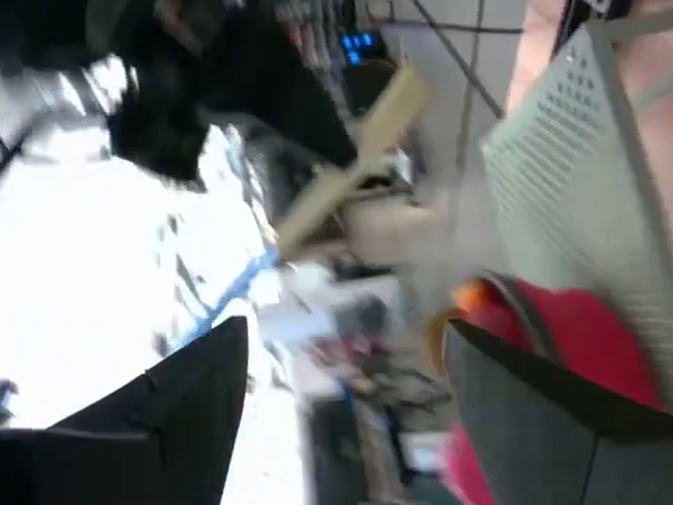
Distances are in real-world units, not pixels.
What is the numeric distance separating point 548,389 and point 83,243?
167.49 inches

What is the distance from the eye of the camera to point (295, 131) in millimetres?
220

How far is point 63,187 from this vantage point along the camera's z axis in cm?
363.8

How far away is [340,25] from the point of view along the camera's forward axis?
5.080 m

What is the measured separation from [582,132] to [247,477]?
3894 mm

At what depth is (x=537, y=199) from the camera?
16.50 inches

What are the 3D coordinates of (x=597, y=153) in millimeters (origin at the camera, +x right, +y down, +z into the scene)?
(178, -68, 322)

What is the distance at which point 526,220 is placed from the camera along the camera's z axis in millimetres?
446

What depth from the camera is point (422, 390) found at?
12.659ft

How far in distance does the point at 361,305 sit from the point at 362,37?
322.7 cm

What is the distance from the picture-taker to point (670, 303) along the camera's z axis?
28.4 cm

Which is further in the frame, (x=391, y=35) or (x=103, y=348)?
(x=391, y=35)

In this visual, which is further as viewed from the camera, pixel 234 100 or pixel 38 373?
pixel 38 373

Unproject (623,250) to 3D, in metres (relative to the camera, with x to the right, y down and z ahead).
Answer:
(0.192, -0.001, 0.317)

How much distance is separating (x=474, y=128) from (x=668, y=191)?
2807 millimetres

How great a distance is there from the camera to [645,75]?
0.445 m

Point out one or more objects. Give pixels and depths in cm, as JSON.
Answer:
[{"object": "knife", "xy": [365, 140], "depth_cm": 22.3}]

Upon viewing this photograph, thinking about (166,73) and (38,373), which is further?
(38,373)
